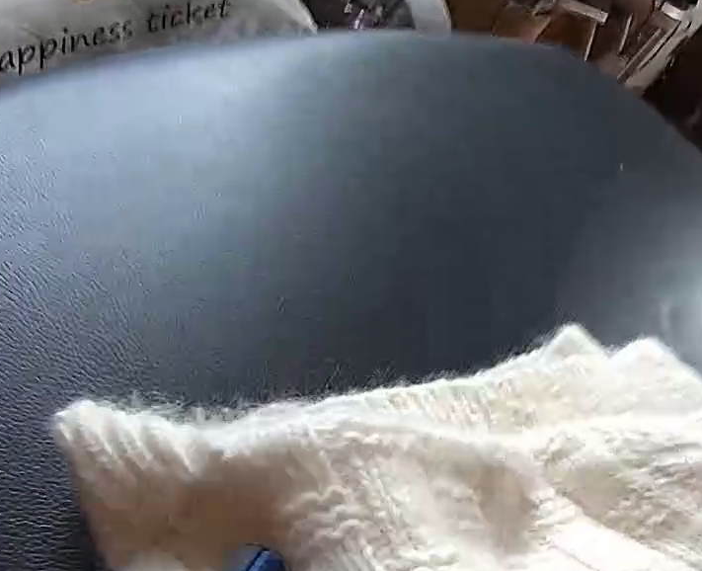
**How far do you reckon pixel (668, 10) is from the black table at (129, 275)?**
1633 millimeters

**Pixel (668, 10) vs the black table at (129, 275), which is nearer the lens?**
The black table at (129, 275)

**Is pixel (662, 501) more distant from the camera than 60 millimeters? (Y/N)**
Y

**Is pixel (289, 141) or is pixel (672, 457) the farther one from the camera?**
Pixel (289, 141)

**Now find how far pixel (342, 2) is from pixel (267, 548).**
667 millimeters

